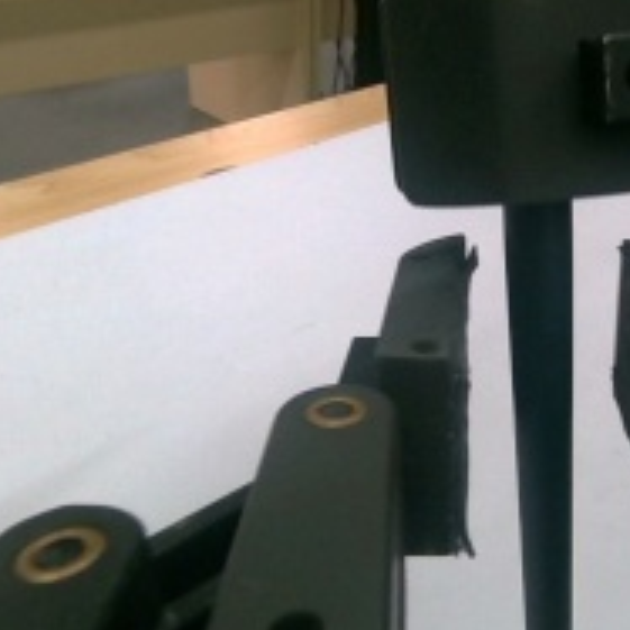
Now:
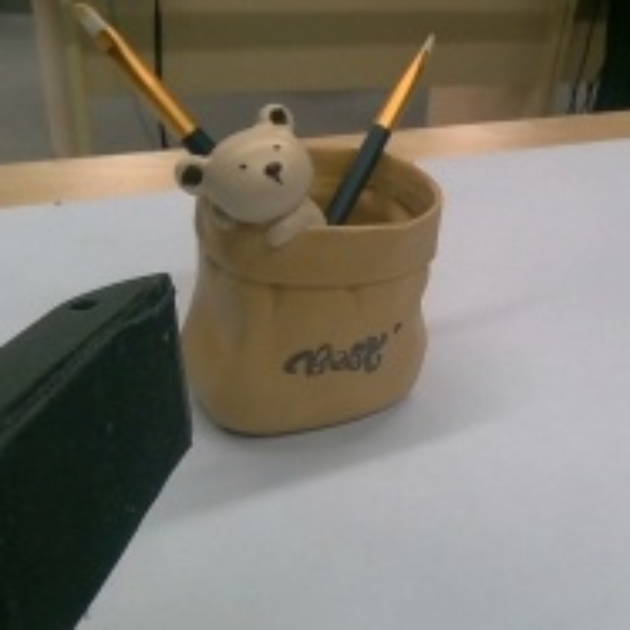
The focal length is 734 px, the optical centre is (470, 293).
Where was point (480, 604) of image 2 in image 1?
out of view
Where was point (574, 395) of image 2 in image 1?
hidden
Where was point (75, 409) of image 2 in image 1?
on the gripper
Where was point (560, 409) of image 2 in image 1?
out of view
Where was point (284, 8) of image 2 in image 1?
out of view
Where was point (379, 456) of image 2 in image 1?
out of view
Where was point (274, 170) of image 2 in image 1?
out of view
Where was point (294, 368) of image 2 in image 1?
out of view
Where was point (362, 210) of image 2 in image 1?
out of view
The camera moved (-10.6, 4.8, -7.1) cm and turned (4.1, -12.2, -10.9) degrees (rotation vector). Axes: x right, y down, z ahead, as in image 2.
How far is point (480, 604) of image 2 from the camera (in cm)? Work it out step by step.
Same point in image 1: out of view, so can't triangulate
Depth ≈ 20.0 cm
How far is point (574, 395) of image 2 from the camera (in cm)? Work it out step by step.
Same point in image 1: hidden, so can't triangulate
Depth ≈ 28.5 cm
